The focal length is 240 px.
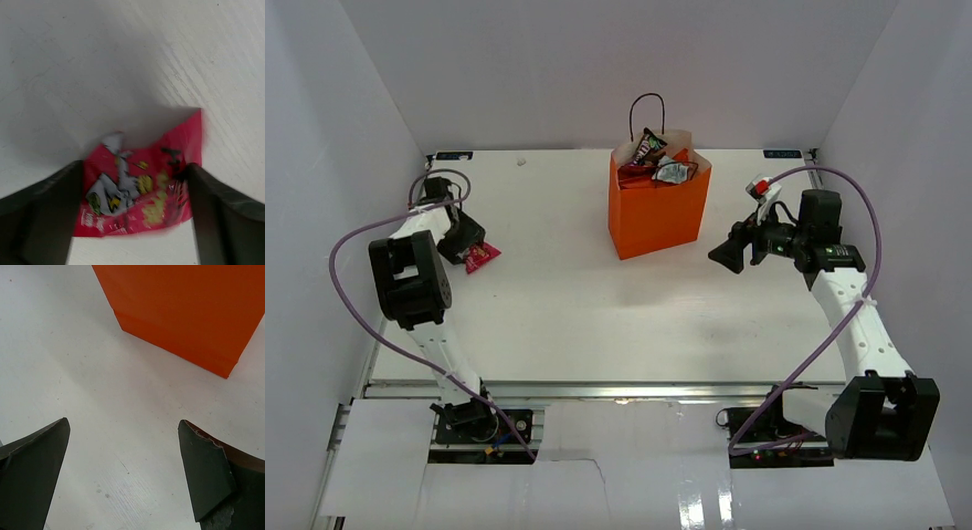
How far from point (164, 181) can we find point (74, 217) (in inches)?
2.02

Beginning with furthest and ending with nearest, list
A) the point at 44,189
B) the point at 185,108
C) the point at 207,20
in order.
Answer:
the point at 185,108 → the point at 207,20 → the point at 44,189

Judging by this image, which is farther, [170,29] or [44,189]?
[170,29]

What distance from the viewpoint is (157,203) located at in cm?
13.4

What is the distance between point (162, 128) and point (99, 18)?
0.069 meters

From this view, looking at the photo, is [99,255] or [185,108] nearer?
[185,108]

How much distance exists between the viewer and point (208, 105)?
14.4 centimetres

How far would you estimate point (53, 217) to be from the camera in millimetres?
100

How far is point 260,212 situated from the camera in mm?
71

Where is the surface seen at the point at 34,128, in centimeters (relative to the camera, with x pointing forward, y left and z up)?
(13.7, 5.4, 0.2)

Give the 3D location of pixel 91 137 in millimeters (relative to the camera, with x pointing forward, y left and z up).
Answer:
(144, 24, -3)

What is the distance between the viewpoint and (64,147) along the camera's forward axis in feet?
0.475

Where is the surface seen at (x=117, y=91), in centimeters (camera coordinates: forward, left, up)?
(13.3, 0.8, 2.2)

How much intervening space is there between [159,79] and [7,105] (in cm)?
8.2

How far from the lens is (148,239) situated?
0.192 metres

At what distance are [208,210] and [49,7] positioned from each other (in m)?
0.112

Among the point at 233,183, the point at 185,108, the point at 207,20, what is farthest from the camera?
the point at 233,183

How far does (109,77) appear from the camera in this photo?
5.09 inches

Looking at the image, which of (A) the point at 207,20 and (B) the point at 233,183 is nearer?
(A) the point at 207,20

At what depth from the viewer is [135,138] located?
0.148m

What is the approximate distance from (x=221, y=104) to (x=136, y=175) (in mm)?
67

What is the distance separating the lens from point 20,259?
7.4cm

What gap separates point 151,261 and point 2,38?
0.195m
